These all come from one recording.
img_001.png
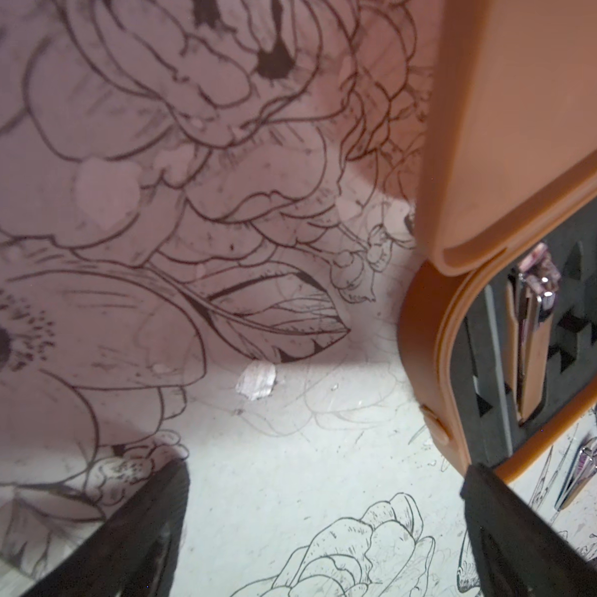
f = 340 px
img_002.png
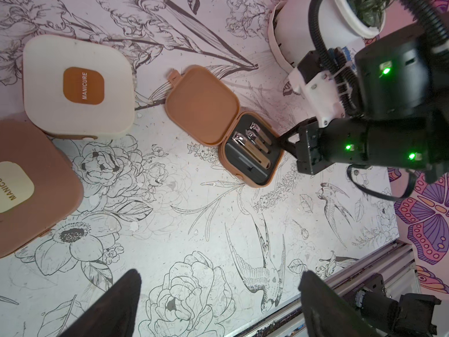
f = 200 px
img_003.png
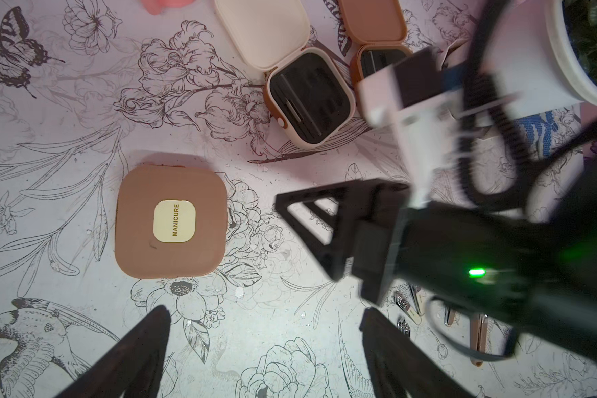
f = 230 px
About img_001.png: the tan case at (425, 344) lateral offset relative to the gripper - 2.9 cm to the right
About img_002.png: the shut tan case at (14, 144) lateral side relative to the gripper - left
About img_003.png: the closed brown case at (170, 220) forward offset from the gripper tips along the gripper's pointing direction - 13.8 cm
